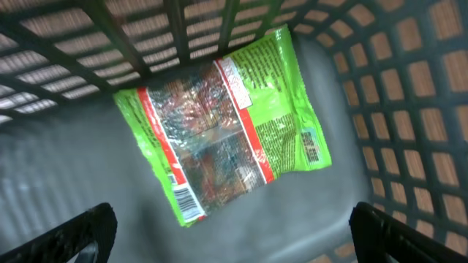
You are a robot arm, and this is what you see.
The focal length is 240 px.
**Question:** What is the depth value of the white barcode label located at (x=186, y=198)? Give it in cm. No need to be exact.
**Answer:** 22

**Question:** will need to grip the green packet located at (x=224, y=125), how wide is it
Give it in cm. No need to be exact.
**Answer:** 16

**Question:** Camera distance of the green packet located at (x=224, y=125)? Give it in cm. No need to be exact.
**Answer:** 22

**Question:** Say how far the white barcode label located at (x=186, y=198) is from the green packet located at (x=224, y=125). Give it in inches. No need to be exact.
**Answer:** 3

